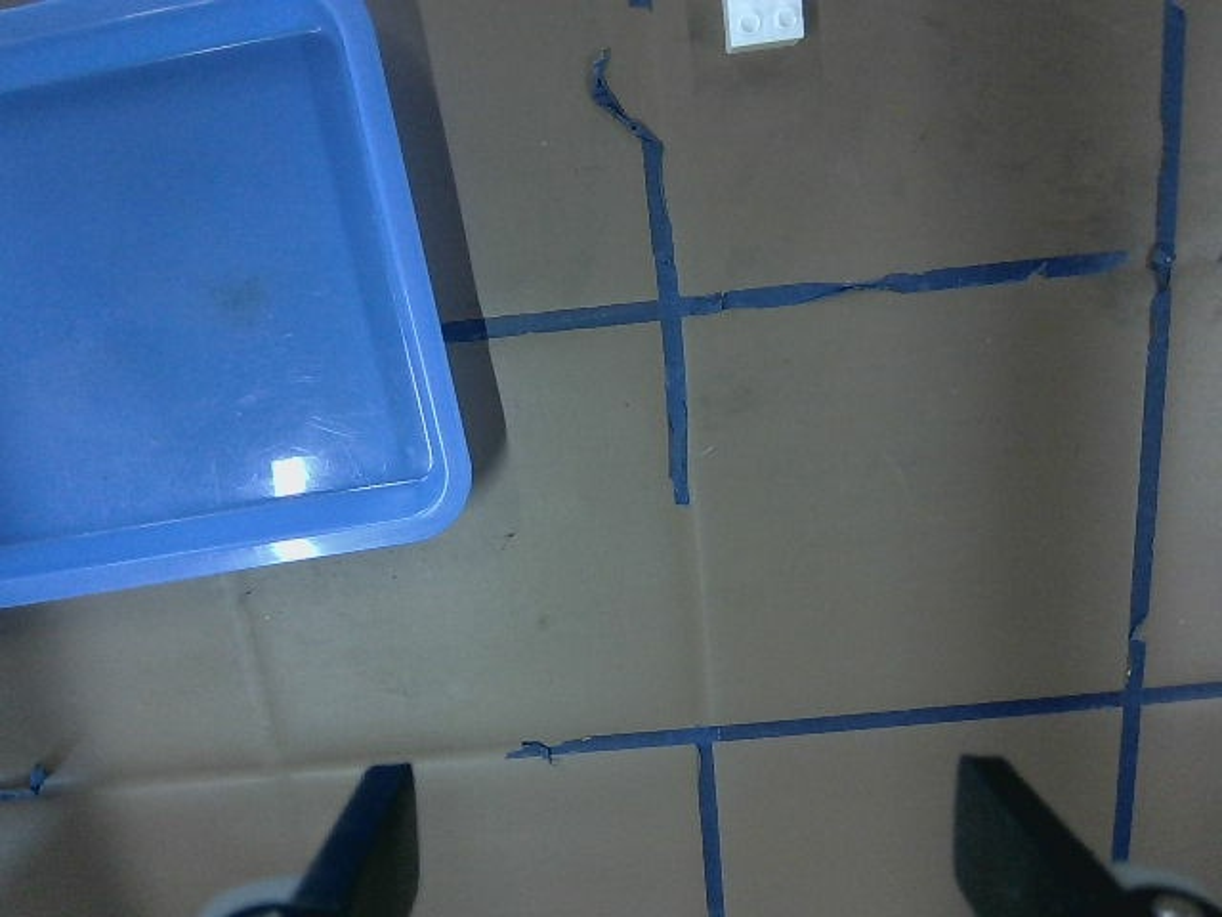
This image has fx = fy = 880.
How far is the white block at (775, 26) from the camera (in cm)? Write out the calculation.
Physical size ≈ 3.3 cm
Opposite edges: (726, 26), (802, 26)
Size in pixels = 802 − 726 = 76 px
Depth = focal length × physical size ÷ size in pixels = 880 × 3.3 ÷ 76 = 38.2 cm
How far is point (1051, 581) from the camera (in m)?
0.470
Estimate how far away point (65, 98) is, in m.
0.409
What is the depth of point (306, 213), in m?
0.423
